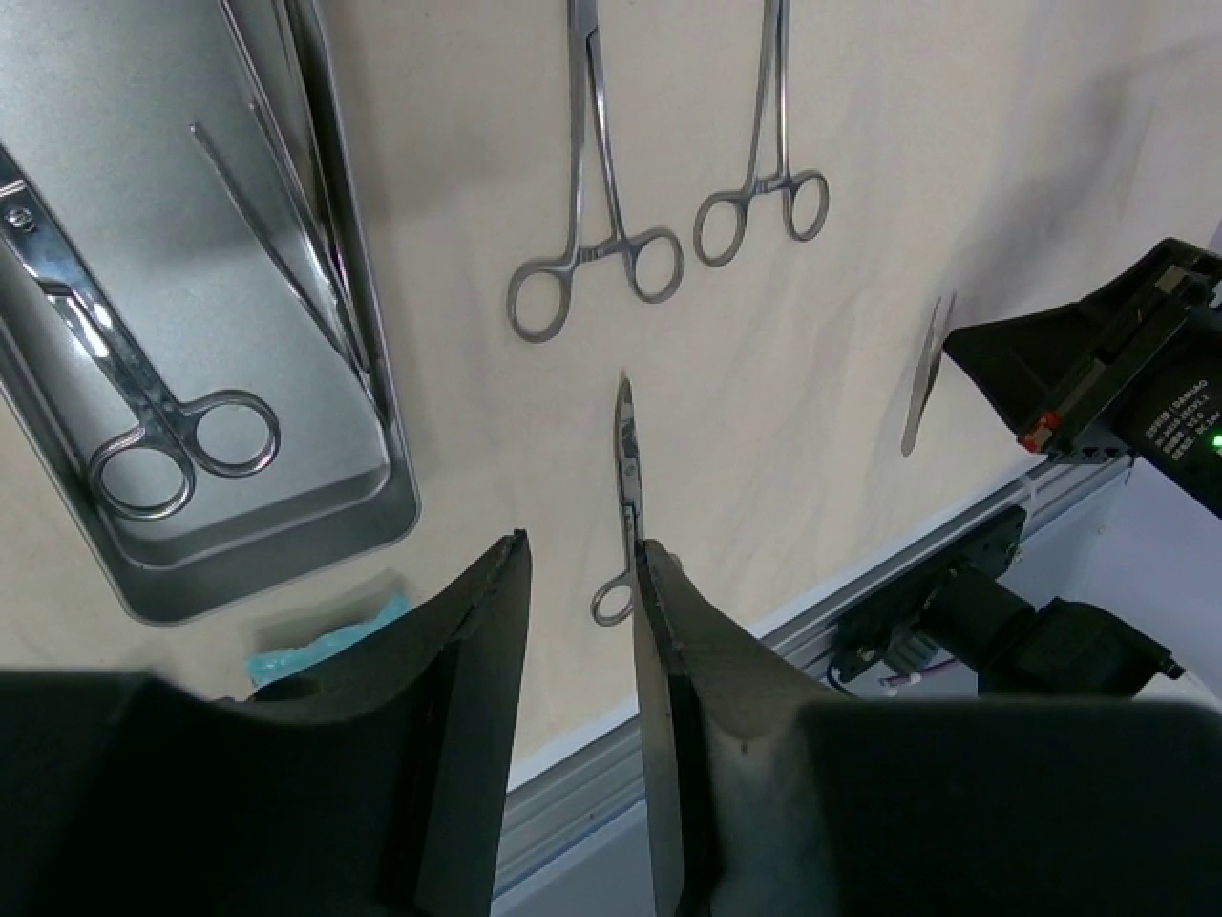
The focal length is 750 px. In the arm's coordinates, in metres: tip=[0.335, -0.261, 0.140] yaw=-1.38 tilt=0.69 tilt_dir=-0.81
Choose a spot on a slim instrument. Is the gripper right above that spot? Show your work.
Slim instrument: pixel (306, 297)
Spot straight below the gripper: (374, 357)
Offset right in the image ~ -0.016 m
Offset up in the image ~ 0.021 m
Image right, in the arm's axes = (cos(yaw), sin(yaw)) = (cos(-1.38), sin(-1.38)) = (0.190, -0.982)
Image up, in the arm's axes = (-sin(yaw), cos(yaw)) = (0.982, 0.190)
Move = offset right * image right + offset up * image up = -0.016 * (0.190, -0.982) + 0.021 * (0.982, 0.190) = (0.018, 0.020) m
Goal = tip + move = (0.335, -0.261) + (0.018, 0.020) = (0.353, -0.241) m
Distance to move = sqrt(0.018**2 + 0.020**2) = 0.027 m
Lined up (within 0.02 m)? 0.027 >= 0.02, so no
